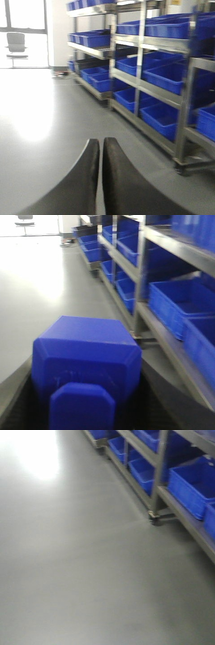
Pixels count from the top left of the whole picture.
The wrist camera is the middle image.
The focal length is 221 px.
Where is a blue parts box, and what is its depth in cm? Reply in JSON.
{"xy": [170, 311], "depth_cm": 116.1}
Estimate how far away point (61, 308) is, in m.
2.284
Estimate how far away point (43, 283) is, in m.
2.903
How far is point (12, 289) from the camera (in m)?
2.720
